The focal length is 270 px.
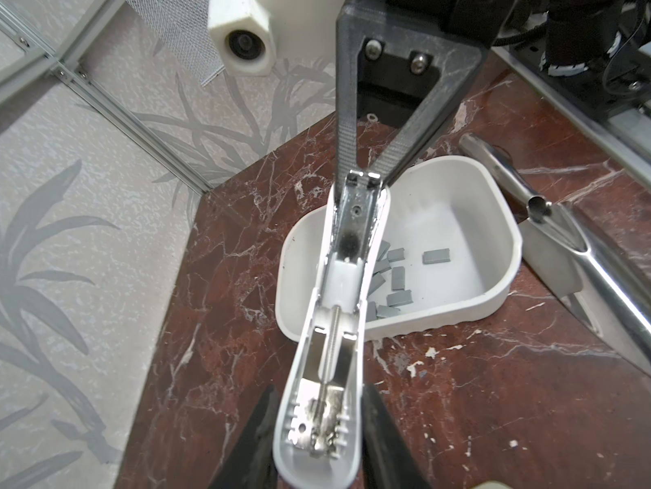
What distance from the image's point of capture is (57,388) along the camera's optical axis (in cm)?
41.3

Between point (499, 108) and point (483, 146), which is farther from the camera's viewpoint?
point (499, 108)

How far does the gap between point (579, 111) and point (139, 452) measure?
28.23 inches

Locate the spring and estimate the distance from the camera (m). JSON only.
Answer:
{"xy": [331, 338], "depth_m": 0.100}

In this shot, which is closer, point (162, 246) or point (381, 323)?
point (381, 323)

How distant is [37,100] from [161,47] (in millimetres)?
252

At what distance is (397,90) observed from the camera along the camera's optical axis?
0.133 m

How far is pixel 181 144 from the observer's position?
28.79 inches

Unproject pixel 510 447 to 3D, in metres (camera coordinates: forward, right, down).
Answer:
(0.212, 0.141, 0.144)

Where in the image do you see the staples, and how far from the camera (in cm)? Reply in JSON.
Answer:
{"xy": [397, 277], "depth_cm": 32.2}

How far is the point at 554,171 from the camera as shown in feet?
0.972

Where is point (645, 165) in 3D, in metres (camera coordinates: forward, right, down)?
(0.257, 0.296, -0.069)

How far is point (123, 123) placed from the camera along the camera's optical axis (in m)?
0.651

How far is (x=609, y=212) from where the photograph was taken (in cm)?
25.3

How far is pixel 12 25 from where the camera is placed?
0.504m

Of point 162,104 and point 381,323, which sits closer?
point 381,323

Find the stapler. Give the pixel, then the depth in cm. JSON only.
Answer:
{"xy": [313, 461], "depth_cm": 7.7}

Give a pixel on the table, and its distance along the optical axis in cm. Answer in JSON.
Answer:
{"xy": [482, 381], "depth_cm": 24.0}

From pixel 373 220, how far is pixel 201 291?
505 mm

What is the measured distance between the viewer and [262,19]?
13.9 centimetres

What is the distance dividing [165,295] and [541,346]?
65.4 centimetres

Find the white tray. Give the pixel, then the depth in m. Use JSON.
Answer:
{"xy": [499, 236], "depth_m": 0.250}
